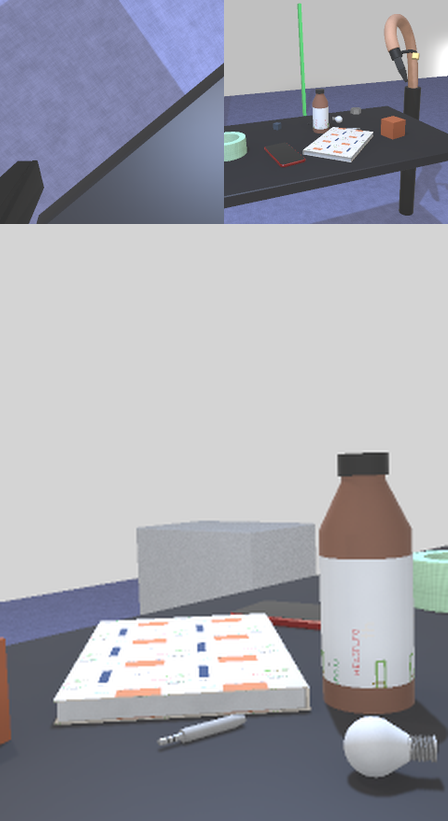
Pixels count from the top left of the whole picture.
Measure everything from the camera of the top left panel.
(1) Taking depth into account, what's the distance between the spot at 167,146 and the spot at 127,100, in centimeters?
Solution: 77.9 centimeters
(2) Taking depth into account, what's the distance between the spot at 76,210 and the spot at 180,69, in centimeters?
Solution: 88.6 centimeters
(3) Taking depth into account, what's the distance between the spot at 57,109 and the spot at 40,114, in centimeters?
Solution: 5.9 centimeters
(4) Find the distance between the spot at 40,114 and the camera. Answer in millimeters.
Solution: 964 millimeters
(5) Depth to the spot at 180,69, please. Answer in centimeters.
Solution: 101.6 centimeters
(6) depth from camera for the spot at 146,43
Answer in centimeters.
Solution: 98.9 centimeters
